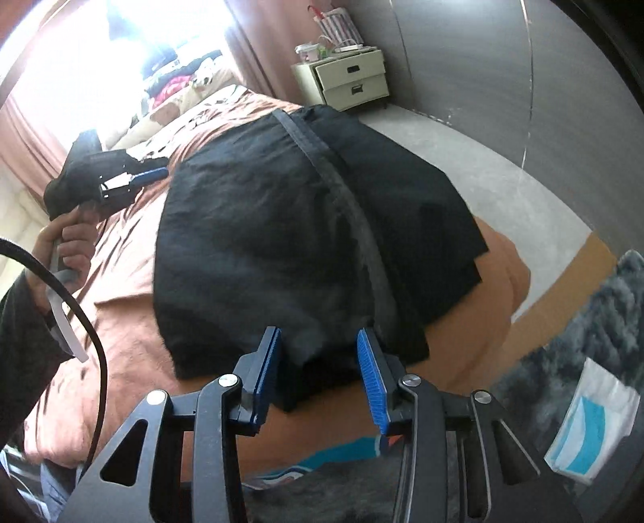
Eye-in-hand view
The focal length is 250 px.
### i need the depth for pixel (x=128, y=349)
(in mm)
~254mm

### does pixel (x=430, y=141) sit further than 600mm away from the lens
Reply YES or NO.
YES

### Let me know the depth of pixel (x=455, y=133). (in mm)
~1134mm

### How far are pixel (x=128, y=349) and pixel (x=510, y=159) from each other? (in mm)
~1528mm

